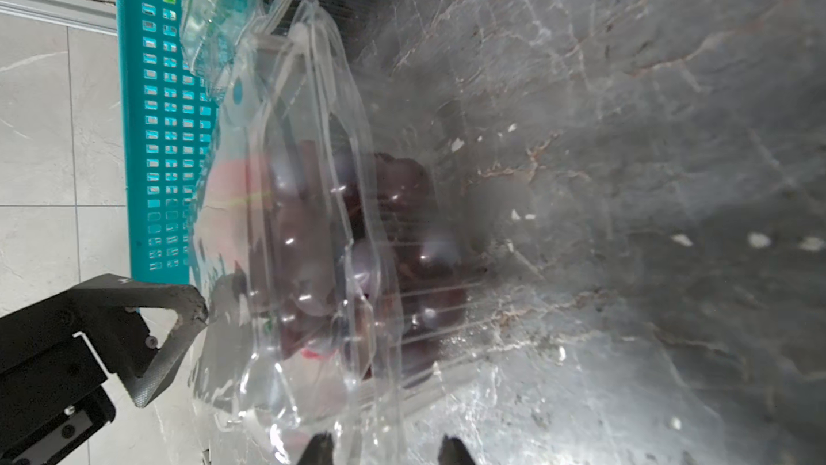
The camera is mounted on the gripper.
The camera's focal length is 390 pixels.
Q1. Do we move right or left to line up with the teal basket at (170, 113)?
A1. Left, no doubt.

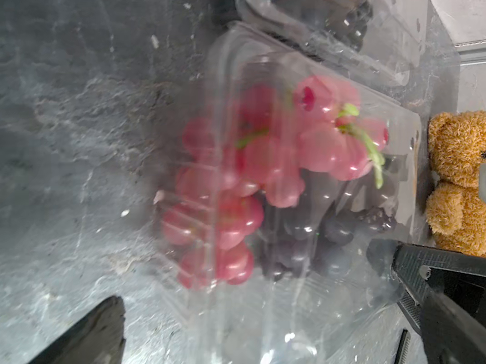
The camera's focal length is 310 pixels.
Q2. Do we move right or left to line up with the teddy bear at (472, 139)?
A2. Right, no doubt.

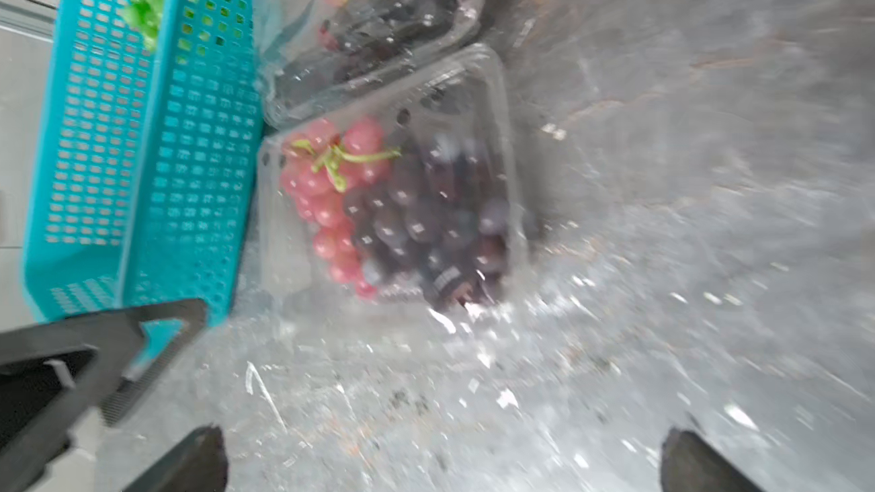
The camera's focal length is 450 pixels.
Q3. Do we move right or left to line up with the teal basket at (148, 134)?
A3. Left, no doubt.

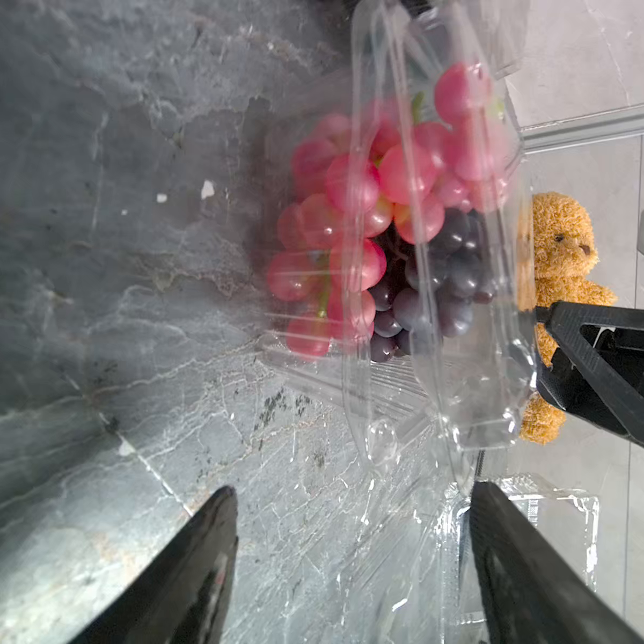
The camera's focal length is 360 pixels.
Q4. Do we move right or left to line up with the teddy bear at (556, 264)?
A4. Right, no doubt.

